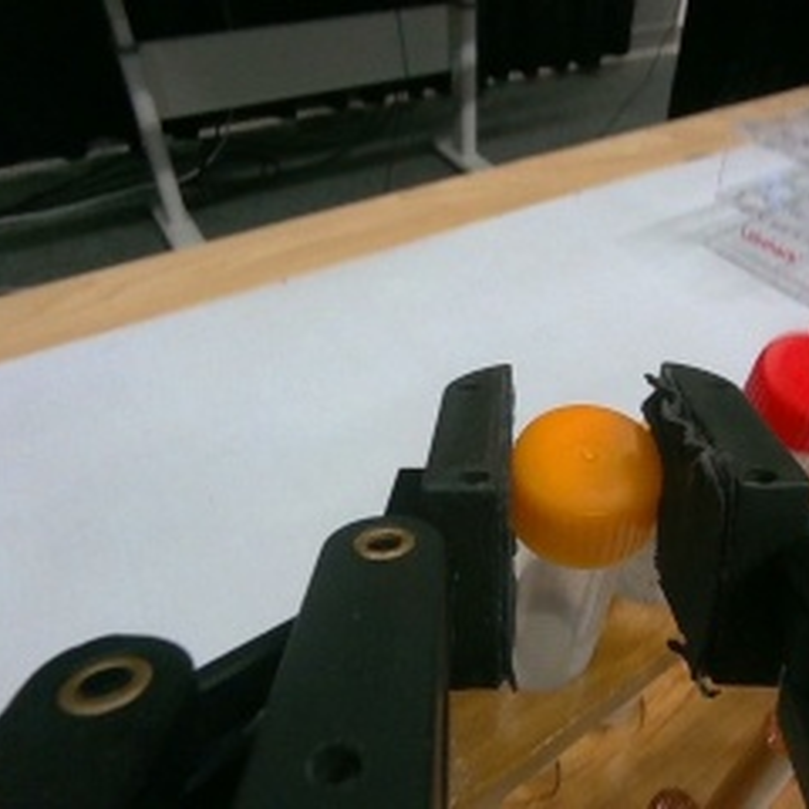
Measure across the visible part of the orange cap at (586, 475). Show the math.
Actual size ≈ 2.1 cm
Endpoints: (586, 406), (586, 567)
Size in the image = 567 - 406 = 161 px
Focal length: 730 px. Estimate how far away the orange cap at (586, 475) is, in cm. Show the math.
Distance from the camera = focal length · actual size / size in the image = 730 · 2.1 / 161 = 9.5 cm
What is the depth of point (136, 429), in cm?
29.9
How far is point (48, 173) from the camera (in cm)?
186.4
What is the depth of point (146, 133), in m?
1.489
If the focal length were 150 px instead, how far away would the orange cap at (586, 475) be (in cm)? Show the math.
Distance from the camera = focal length · actual size / size in the image = 150 · 2.1 / 161 = 2.0 cm
